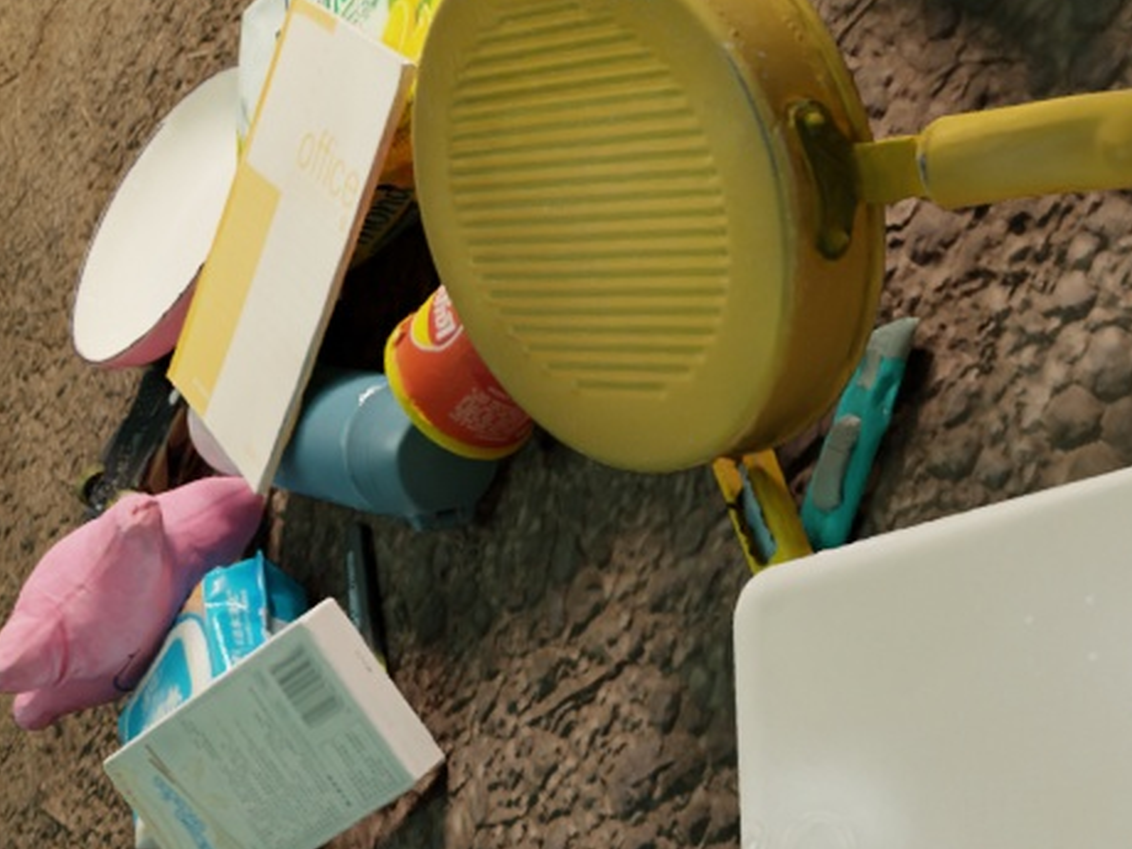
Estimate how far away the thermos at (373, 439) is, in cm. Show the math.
Edge pixels: (298, 418), (485, 498)
Actual size across the view ≈ 9.3 cm
Size in pixels = √((485 - 298)² + (498 - 418)²) = 203 px
Focal length ≈ 2260 px
Depth = focal length · actual size / size in pixels = 2260 · 9.3 / 203 = 103.5 cm
